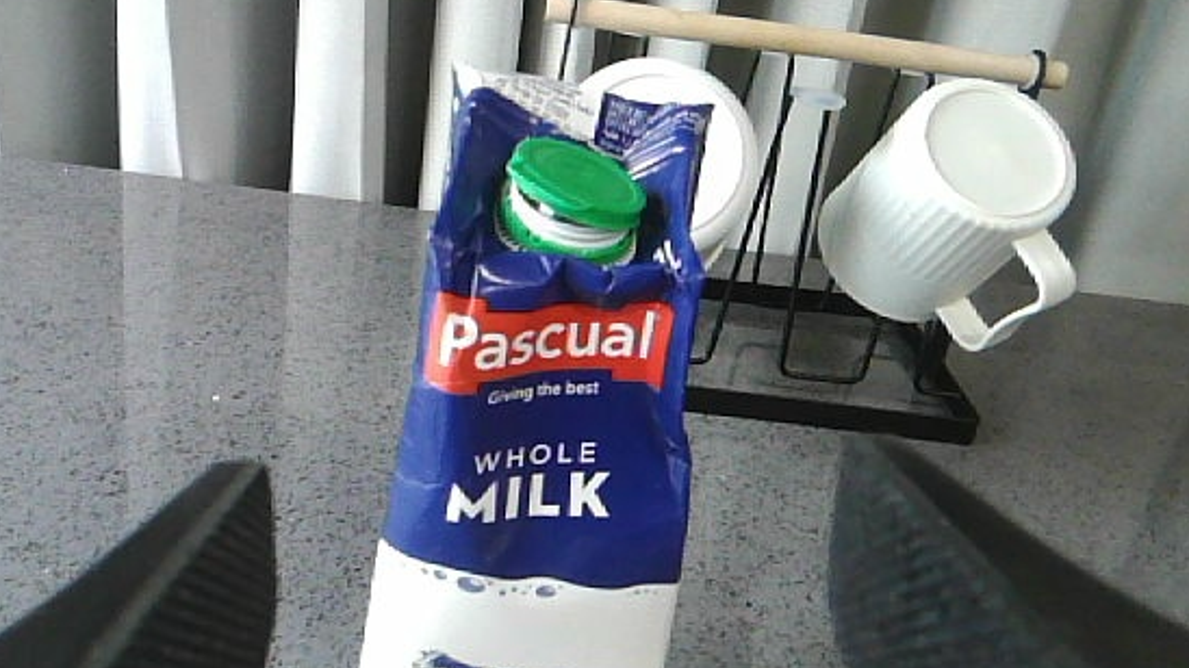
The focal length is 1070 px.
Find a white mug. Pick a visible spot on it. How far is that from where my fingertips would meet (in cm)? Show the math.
Where the fingertips would meet: at (573, 557), depth ≈ 11.6 cm
White mug: at (955, 194), depth ≈ 43.8 cm
Forward = object depth - fingertip depth = 43.8 - 11.6 = 32.2 cm
Right of the fingertips ≈ 15.5 cm
Down from the fingertips ≈ -5.7 cm
Distance = sqrt(forward^2 + right^2 + down^2) = sqrt(32.2^2 + 15.5^2 + (-5.7)^2) = 36.2 cm
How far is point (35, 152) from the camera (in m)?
0.688
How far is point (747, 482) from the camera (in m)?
0.463
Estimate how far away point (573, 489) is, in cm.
23.0
